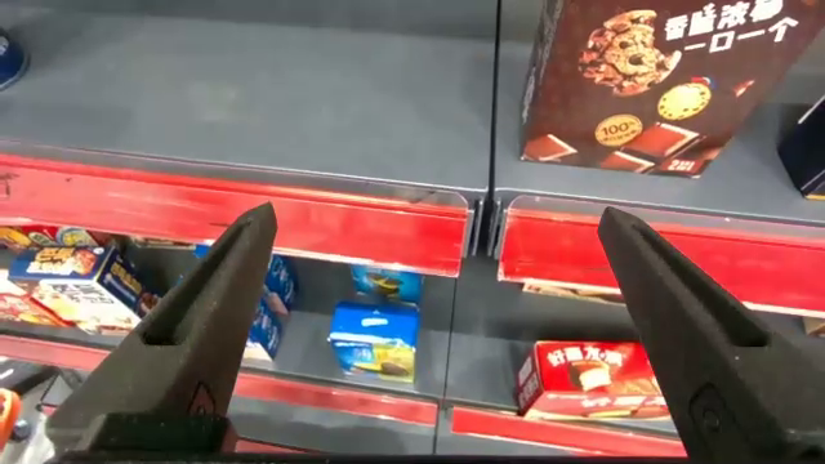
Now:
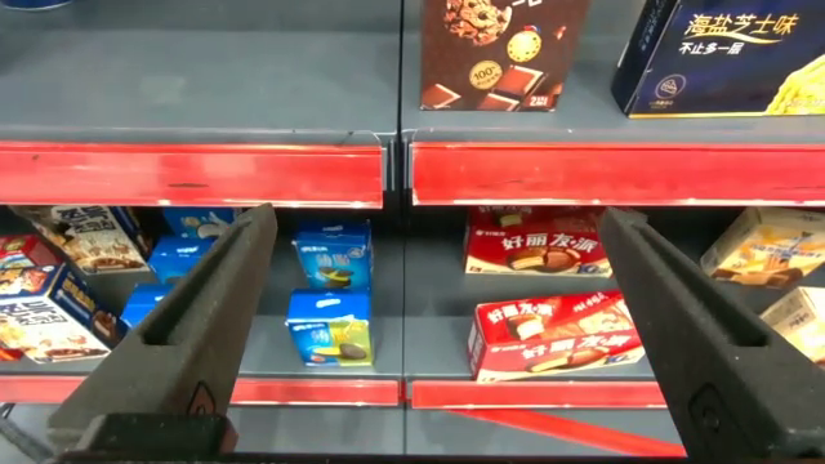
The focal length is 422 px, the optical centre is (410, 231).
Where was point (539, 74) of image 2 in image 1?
[693, 135]
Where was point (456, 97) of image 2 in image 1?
[572, 151]
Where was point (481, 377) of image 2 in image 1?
[530, 414]
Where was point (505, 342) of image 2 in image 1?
[565, 390]
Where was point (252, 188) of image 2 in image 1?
[306, 239]
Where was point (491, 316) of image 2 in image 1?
[552, 357]
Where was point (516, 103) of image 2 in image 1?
[649, 165]
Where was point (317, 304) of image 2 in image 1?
[363, 322]
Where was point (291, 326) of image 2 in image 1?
[334, 342]
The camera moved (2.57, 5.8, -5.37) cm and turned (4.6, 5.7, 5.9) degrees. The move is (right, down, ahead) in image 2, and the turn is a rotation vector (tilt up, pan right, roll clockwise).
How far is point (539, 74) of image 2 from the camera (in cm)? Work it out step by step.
Match in image 1: (693, 135)
Lens distortion: small
Without the rotation = (693, 135) rotated by (-4.6, -5.7, -5.9) degrees = (623, 150)
Shift in x = 623 − 539 = 84 px
Pixels from centre = 623 − 410 = 213 px
Depth = (focal length × move right − pixels from centre × move ahead) / shift = (422 × 2.57 − 213 × (-5.37)) / 84 = (1084.54 − (-1143.81)) / 84 = 2228.35 / 84 = 26.5 cm
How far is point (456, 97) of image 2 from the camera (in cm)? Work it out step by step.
Match in image 1: (572, 151)
Lens distortion: small
Without the rotation = (572, 151) rotated by (-4.6, -5.7, -5.9) degrees = (517, 174)
Shift in y = 174 − 97 = 77 px
Pixels from centre = 174 − 231 = -57 px
Depth = (focal length × move down − pixels from centre × move ahead) / shift = (422 × 5.8 − (-57) × (-5.37)) / 77 = (2447.6 − 306.09) / 77 = 2141.51 / 77 = 27.8 cm
